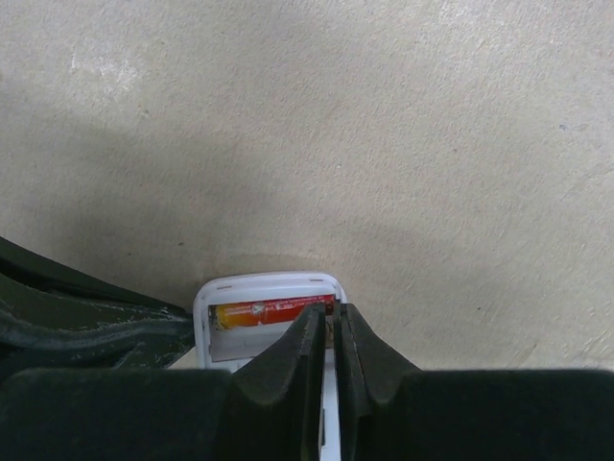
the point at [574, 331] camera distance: 169 millimeters.
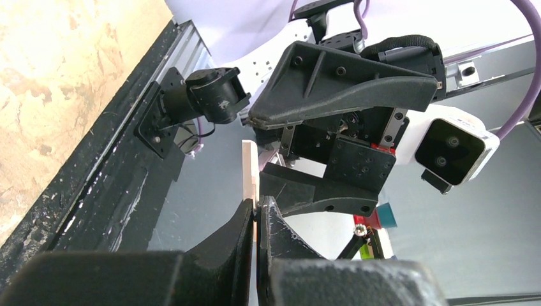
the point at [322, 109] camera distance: 152 millimeters.
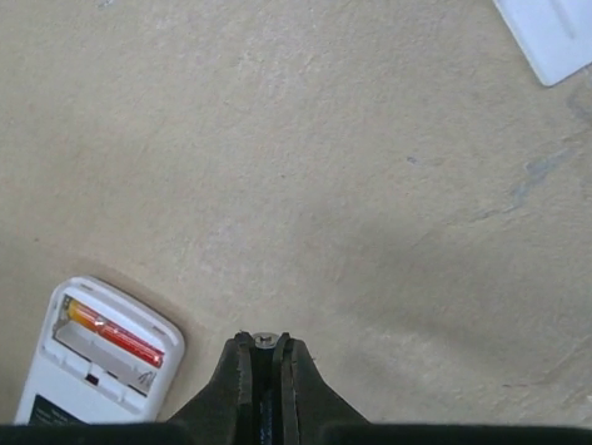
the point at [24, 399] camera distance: 212 millimeters.
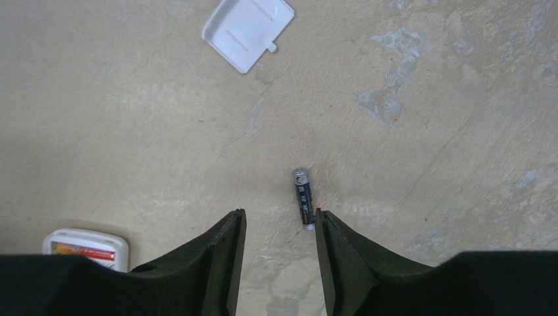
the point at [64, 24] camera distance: 177 millimeters.
